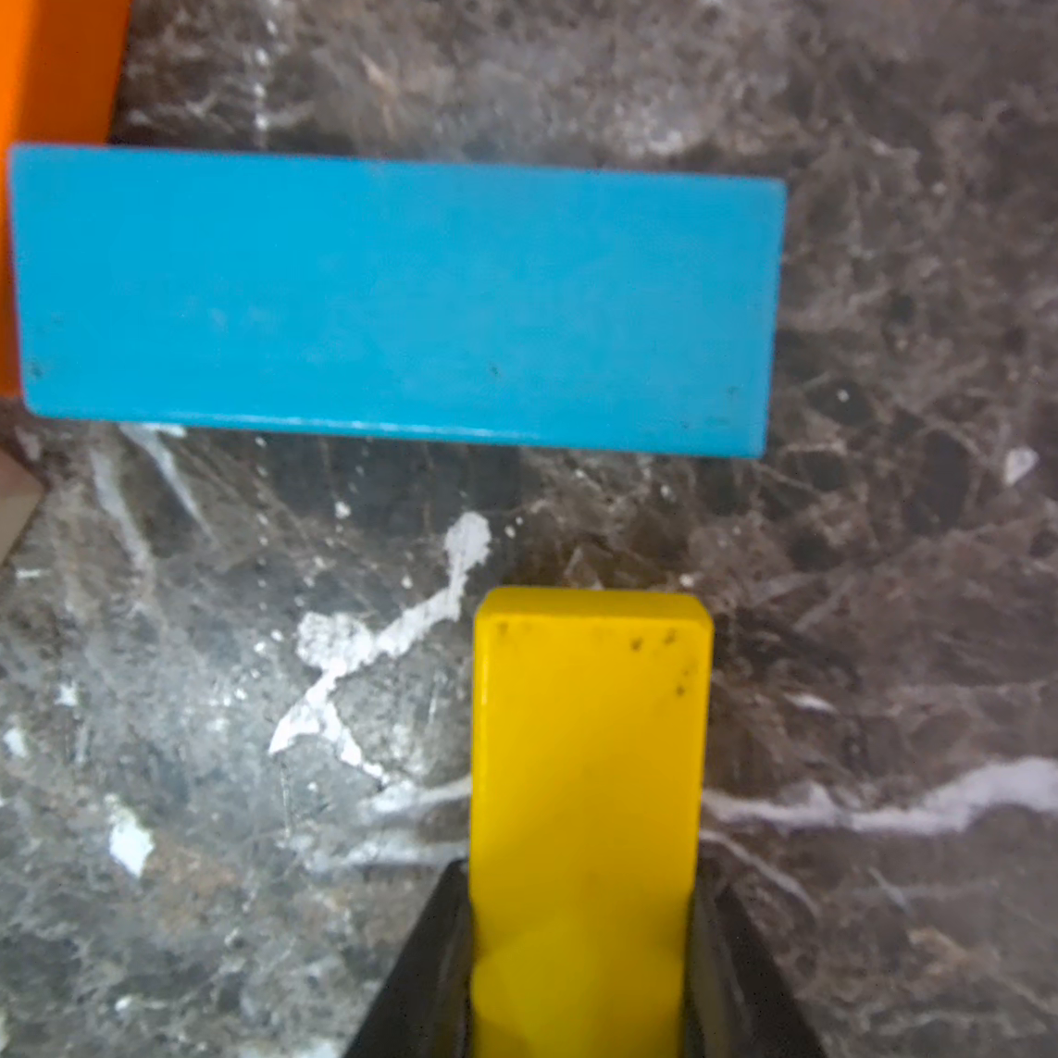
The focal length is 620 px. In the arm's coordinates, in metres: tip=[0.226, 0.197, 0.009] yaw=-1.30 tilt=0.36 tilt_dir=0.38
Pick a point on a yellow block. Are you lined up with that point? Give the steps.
Yellow block: at (591, 735)
Spot straight below the gripper: (581, 896)
Error right in the image ≈ 0.002 m
Error up in the image ≈ 0.030 m
Image right, in the arm's axes = (cos(yaw), sin(yaw)) = (cos(-1.30), sin(-1.30)) = (0.267, -0.964)
Image up, in the arm's axes = (-sin(yaw), cos(yaw)) = (0.964, 0.267)
Move = error right * image right + error up * image up = 0.002 * (0.267, -0.964) + 0.030 * (0.964, 0.267) = (0.029, 0.006) m
Target = tip + move = (0.226, 0.197) + (0.029, 0.006) = (0.255, 0.203) m
Length of the move = sqrt(0.029^2 + 0.006^2) = 0.030 m
Lined up (within 0.02 m)? 0.030 >= 0.02, so no
